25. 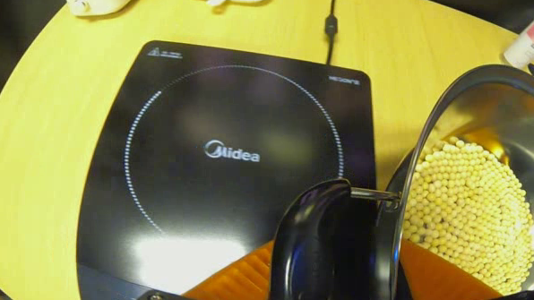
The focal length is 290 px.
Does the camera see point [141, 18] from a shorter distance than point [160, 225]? no
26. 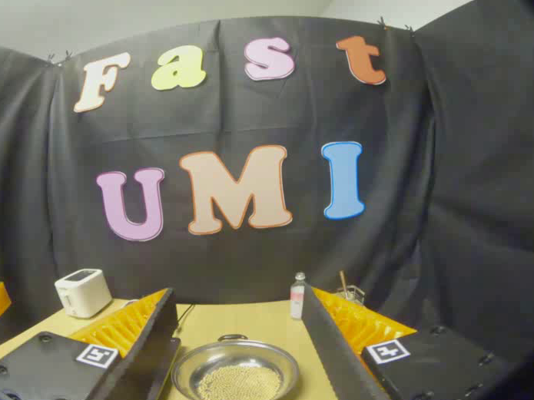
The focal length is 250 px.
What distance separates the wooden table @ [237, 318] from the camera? 77.0 centimetres
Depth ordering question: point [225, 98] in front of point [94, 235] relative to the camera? no
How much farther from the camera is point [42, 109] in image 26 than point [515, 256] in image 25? 51.1 centimetres
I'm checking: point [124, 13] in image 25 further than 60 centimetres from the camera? no
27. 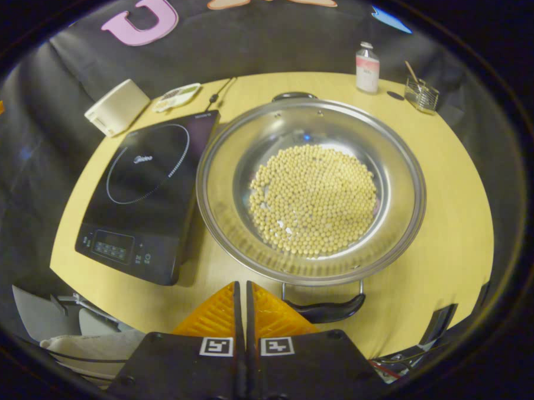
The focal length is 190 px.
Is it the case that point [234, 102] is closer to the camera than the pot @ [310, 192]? no
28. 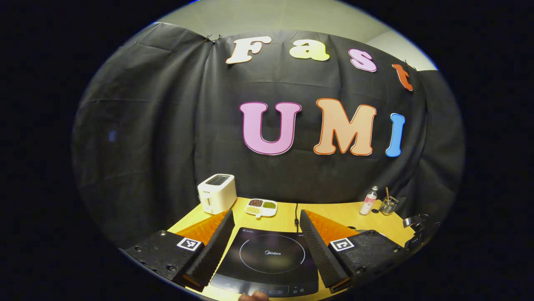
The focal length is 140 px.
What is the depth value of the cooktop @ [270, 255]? 26.5 centimetres
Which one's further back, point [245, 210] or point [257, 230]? point [245, 210]
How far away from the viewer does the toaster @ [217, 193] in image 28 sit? 48.6 centimetres
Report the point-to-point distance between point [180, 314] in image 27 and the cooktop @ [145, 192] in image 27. 20.4 centimetres
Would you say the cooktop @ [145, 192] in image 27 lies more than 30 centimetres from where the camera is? no
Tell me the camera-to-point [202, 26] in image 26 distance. 84.2 centimetres
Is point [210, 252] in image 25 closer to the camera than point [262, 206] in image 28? yes
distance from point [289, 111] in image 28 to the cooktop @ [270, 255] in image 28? 63.3 centimetres
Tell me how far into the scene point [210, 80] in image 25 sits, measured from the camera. 24.2 centimetres
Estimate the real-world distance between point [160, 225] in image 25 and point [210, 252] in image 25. 4.0 centimetres
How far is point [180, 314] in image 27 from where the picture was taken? 18.7 centimetres
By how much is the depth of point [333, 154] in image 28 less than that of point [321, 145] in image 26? 31.7 centimetres
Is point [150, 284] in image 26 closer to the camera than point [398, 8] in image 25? no
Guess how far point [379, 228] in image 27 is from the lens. 20.0 centimetres
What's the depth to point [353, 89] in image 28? 50.5 centimetres
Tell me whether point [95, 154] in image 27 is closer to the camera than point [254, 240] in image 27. no
